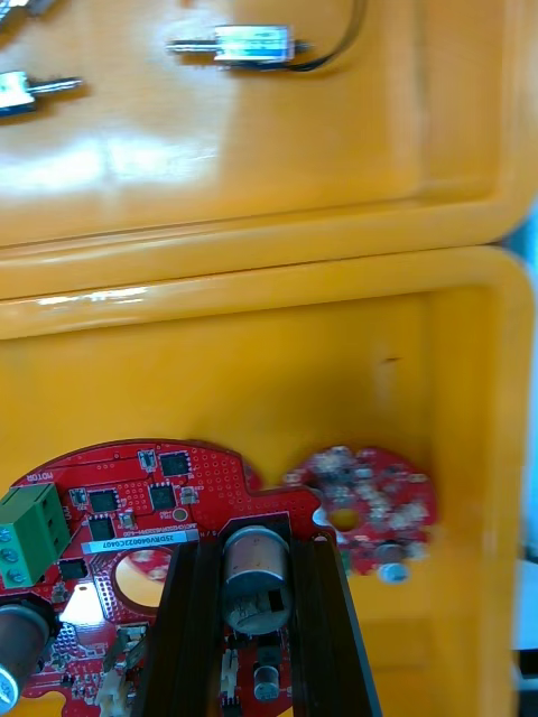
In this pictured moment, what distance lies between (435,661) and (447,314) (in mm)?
234

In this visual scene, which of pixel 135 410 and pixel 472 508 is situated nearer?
pixel 472 508

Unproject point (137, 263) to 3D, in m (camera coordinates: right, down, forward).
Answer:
(-0.045, -0.031, 0.164)

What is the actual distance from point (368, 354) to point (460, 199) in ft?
0.322

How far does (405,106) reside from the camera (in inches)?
8.13

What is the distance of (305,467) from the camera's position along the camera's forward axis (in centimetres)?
25.0

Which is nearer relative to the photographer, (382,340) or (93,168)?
(93,168)

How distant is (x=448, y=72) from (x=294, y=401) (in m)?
0.178

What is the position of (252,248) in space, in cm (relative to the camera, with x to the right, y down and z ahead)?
(-0.2, -3.6, 16.0)

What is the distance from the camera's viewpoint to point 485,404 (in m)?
0.183

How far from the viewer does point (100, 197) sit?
21.8cm

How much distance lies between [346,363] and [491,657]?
0.163 meters

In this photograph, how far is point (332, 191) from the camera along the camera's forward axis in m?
0.217

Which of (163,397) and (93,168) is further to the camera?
(163,397)

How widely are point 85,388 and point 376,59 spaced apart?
8.65 inches

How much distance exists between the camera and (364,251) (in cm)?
16.0

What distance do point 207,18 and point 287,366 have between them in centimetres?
17.0

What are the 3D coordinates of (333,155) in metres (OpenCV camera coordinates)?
(0.036, -0.093, 0.213)

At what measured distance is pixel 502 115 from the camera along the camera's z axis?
150mm

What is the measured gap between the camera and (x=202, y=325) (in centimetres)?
23.4

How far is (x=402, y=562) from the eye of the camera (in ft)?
0.823
